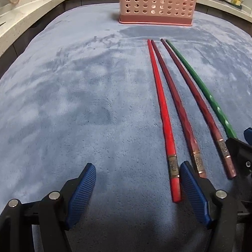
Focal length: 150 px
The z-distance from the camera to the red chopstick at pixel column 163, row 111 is 6 inches.
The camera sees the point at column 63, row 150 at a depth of 5 inches.
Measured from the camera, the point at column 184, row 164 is 4 inches away.
